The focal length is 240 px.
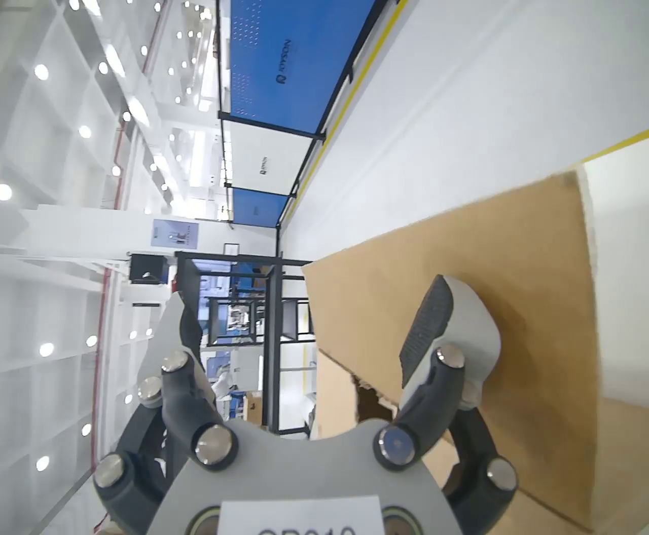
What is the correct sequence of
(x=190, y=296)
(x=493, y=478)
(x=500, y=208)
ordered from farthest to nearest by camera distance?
(x=190, y=296), (x=500, y=208), (x=493, y=478)

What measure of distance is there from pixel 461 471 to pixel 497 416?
0.042 meters

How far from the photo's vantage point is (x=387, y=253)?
0.152m

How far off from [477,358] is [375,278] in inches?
3.79

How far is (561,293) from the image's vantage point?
0.232ft

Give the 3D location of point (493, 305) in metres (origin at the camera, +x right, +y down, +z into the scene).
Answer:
(0.069, 0.015, 0.093)

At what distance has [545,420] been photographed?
0.264 feet

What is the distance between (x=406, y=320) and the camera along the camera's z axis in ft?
0.481

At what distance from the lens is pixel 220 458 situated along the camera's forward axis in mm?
52

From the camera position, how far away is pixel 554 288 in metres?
0.072

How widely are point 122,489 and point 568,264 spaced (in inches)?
5.36

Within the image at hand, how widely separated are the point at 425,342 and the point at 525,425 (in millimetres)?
54

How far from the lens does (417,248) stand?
12.6cm

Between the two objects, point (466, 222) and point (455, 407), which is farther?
point (466, 222)

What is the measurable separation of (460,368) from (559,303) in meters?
0.039

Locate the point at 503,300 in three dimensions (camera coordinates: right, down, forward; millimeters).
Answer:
(70, 12, 89)

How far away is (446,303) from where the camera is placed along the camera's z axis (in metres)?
0.084

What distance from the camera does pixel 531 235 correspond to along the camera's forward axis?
0.249ft

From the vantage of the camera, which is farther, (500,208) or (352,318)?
(352,318)

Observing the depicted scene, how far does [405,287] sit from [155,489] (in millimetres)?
132

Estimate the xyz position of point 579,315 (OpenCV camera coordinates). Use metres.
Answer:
(0.078, 0.014, 0.067)

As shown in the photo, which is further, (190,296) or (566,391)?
(190,296)

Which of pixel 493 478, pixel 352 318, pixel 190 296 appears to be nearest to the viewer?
pixel 493 478
